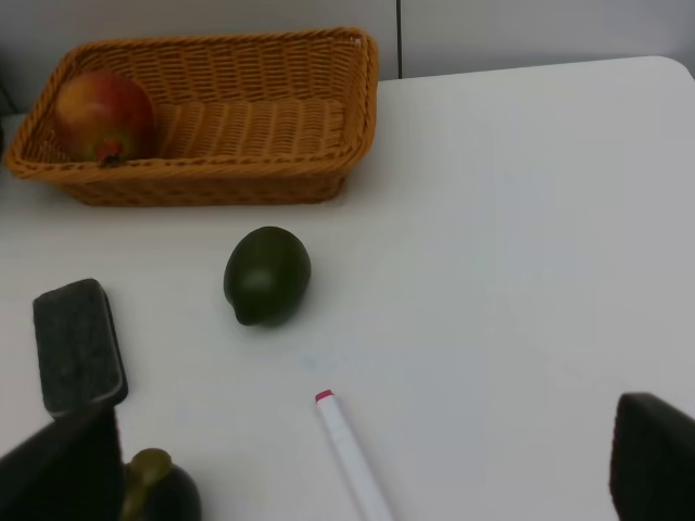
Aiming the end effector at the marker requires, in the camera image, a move down.
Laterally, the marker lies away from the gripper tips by 13 millimetres to the right.
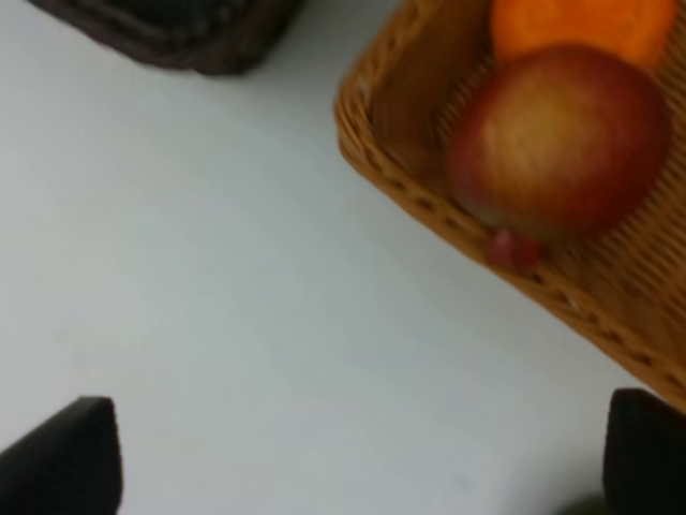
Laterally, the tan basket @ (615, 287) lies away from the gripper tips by 142 millimetres to the right.
